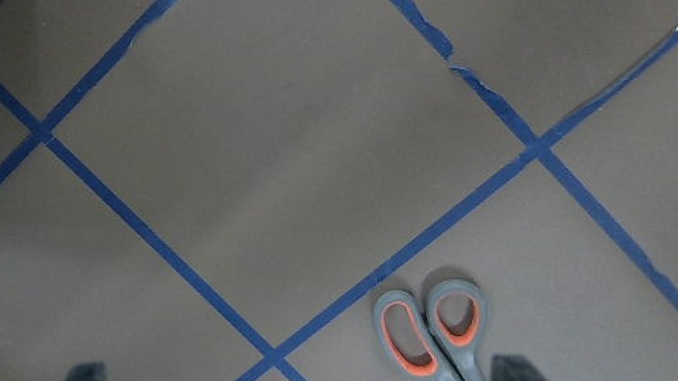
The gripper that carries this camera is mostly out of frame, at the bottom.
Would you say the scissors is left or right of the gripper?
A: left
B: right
B
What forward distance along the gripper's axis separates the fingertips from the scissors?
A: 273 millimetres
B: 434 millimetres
A
